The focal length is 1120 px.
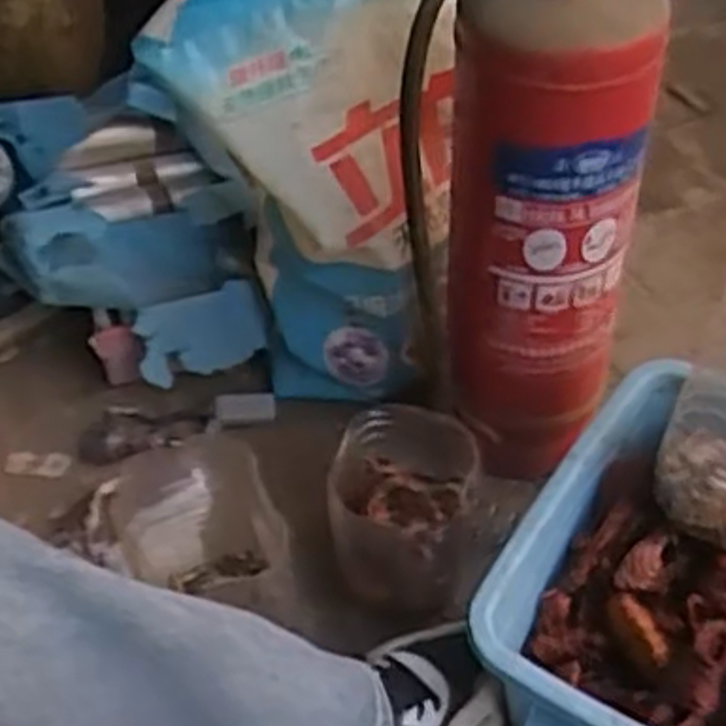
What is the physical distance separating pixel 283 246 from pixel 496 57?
29.0 cm

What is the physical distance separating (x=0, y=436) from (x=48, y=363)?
0.08 m

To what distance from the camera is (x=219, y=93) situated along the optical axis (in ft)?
2.46

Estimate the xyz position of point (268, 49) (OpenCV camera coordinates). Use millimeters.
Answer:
(-63, -210, 757)

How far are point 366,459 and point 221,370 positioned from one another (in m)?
0.20

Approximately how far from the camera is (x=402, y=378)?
2.982 feet

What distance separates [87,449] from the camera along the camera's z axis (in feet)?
3.01

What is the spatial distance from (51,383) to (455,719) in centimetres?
47.0

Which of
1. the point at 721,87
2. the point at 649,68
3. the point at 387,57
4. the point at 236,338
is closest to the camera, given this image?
the point at 649,68

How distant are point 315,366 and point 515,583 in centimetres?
30.6

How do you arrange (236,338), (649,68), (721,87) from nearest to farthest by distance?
(649,68), (236,338), (721,87)

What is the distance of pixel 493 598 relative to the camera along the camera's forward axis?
0.65 meters

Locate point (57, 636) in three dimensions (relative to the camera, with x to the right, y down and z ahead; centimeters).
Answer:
(-11.5, 10.3, 43.1)

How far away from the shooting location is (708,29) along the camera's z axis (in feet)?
4.14

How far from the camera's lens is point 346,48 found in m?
0.77

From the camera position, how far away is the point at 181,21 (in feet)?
2.44

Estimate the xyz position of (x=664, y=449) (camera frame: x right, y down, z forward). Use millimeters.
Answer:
(193, 55, 703)

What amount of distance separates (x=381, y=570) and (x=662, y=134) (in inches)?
23.74

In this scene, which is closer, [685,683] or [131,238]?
[685,683]

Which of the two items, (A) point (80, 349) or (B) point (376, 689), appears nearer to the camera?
(B) point (376, 689)

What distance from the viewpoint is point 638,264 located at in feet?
3.42

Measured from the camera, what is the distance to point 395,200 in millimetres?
820

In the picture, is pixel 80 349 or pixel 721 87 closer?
pixel 80 349
